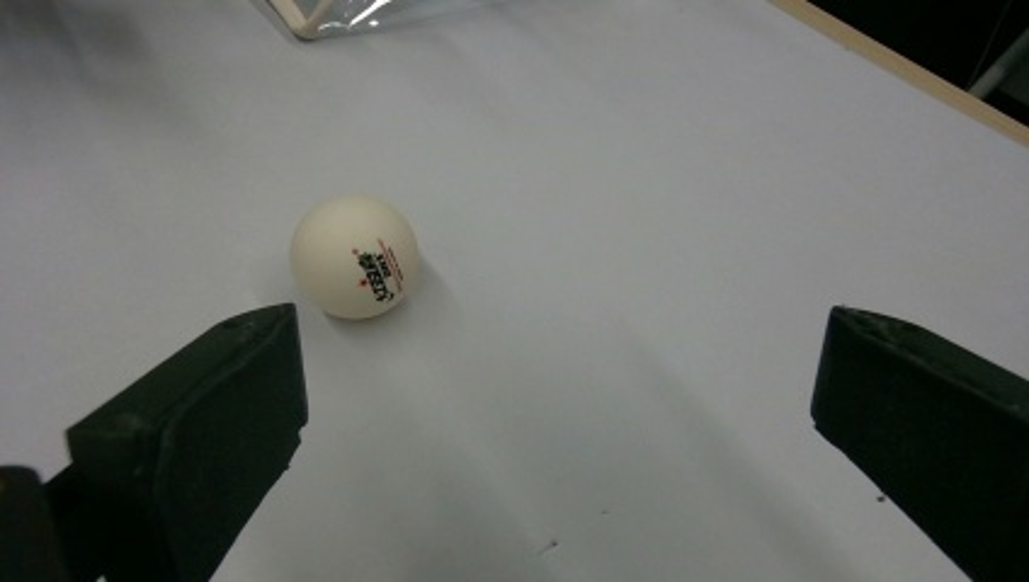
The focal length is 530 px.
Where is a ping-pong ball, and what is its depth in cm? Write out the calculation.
Location: (355, 260)
Edges: (292, 258), (418, 258)
Size in the image = 418 - 292 = 126 px
True size ≈ 3.8 cm
Depth = focal length * true size / size in the image = 530 * 3.8 / 126 = 16.0 cm
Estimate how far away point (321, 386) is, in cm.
16.2
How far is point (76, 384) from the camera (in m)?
0.15
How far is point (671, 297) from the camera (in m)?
0.21
